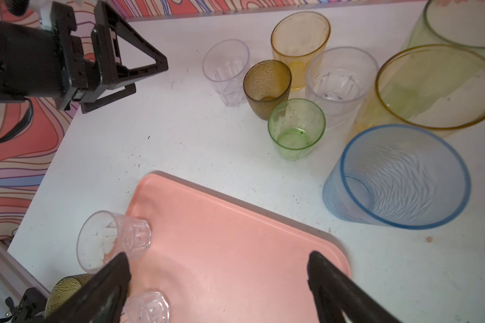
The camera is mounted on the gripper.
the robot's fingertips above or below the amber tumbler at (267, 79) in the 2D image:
below
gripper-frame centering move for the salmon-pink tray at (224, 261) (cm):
right: 1.8; down: 19.0
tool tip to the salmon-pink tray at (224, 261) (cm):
23.4
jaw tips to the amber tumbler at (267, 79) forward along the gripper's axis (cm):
28.7
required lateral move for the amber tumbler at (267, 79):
right
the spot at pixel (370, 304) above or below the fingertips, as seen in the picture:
below
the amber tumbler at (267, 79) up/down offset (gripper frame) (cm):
up: 5.3
